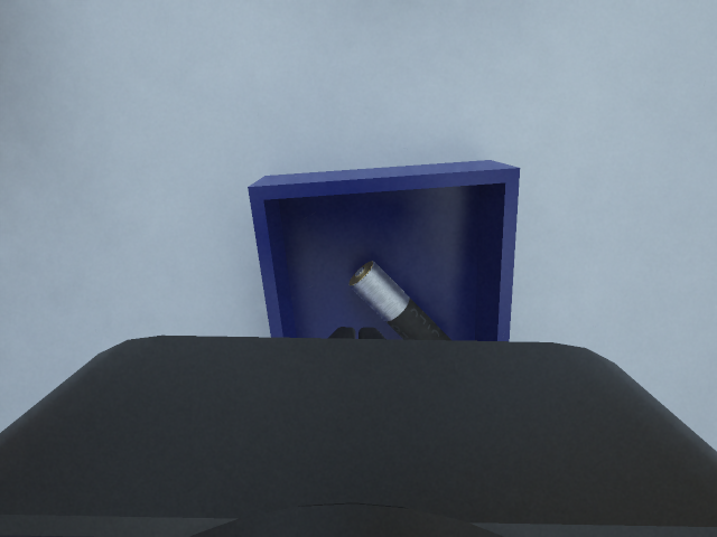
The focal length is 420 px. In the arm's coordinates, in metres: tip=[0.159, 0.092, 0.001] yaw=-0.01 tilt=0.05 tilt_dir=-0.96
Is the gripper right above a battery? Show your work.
Battery: pixel (393, 304)
Going straight down, the gripper lands at: (353, 266)
Offset right in the picture ≈ 0.020 m
Offset up in the picture ≈ -0.015 m
Picture right, in the arm's axes = (cos(yaw), sin(yaw)) = (cos(-0.01), sin(-0.01)) = (1.000, -0.010)
Picture up, in the arm's axes = (-sin(yaw), cos(yaw)) = (0.010, 1.000)
Move = offset right × picture right + offset up × picture up = 0.020 × (1.000, -0.010) + (-0.015) × (0.010, 1.000) = (0.020, -0.015) m
New position = tip + move = (0.159, 0.092) + (0.020, -0.015) = (0.179, 0.077) m
Distance to move = √(0.020² + (-0.015)²) = 0.025 m
Lined up (within 0.02 m)? 0.025 ≥ 0.02, so no
